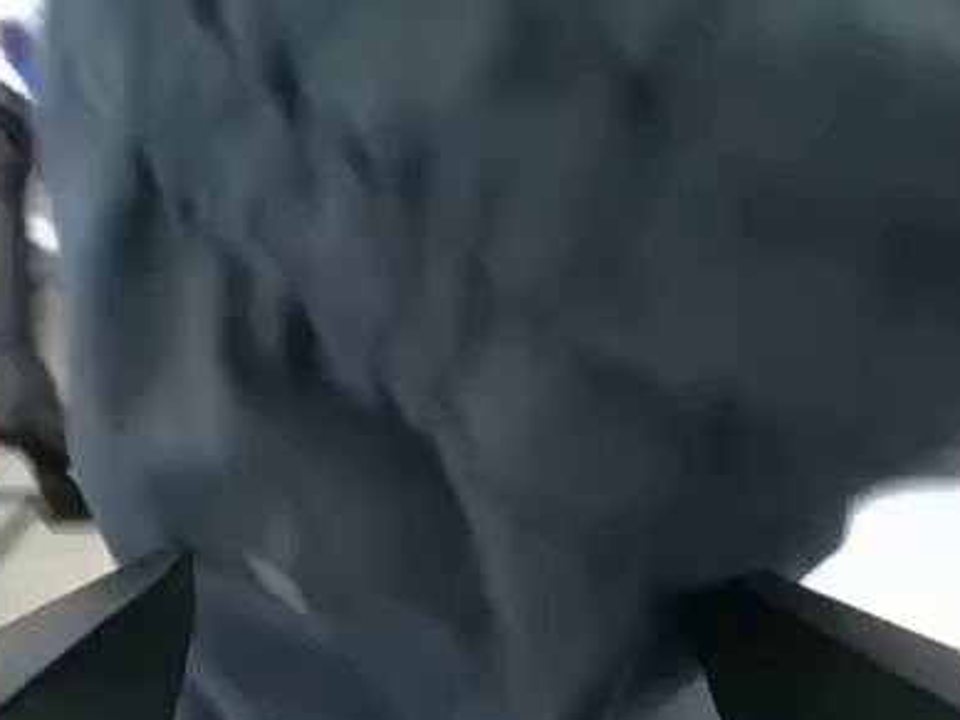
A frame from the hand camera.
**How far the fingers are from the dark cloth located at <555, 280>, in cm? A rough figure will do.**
5

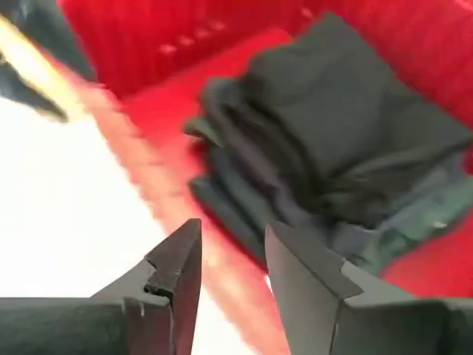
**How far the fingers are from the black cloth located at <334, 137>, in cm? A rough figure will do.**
27

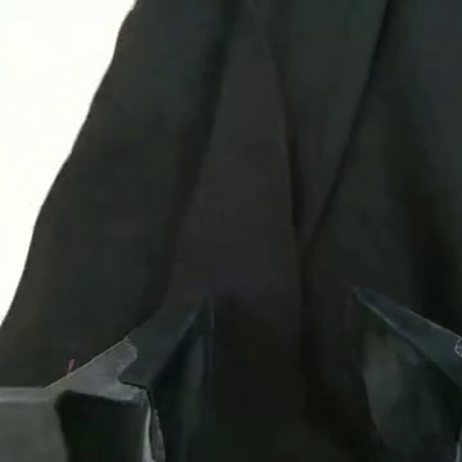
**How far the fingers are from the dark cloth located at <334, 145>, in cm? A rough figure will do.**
6

